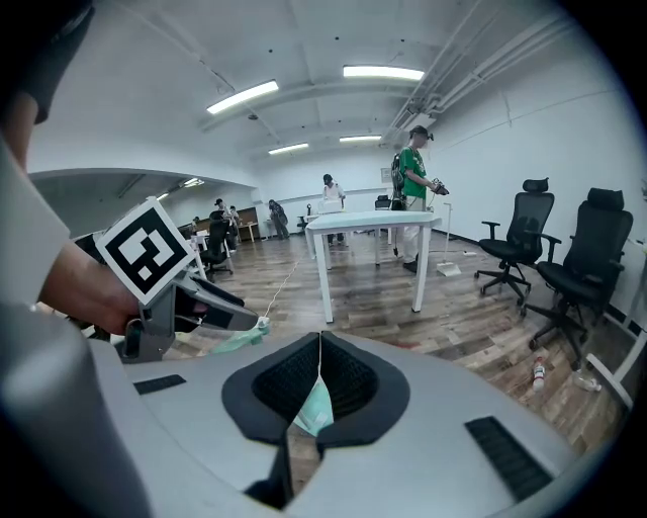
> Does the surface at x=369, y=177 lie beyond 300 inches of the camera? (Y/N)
N
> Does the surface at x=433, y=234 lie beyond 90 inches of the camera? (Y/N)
Y
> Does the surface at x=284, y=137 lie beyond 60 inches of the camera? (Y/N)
Y
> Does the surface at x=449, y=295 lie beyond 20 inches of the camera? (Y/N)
Y
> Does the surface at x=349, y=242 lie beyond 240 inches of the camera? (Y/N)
N
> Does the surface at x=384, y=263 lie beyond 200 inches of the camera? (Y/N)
N
